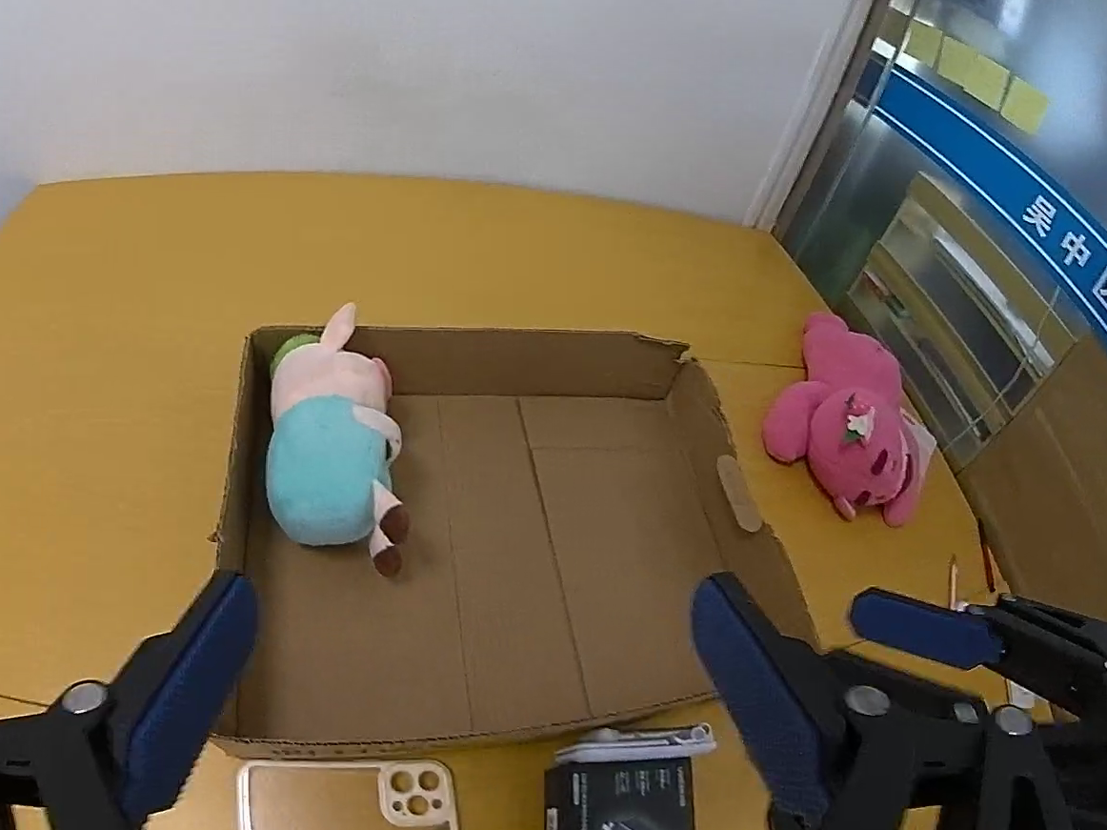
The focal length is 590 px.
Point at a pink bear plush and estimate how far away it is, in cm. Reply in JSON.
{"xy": [855, 432], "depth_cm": 49.8}
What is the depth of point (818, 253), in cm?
94.3
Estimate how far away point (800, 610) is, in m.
0.38
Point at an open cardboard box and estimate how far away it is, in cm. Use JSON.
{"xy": [741, 489], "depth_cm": 46.0}
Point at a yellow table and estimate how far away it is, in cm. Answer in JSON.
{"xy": [103, 327], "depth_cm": 54.3}
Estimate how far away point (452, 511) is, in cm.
47.5
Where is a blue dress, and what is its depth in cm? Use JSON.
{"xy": [332, 451], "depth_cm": 38.6}
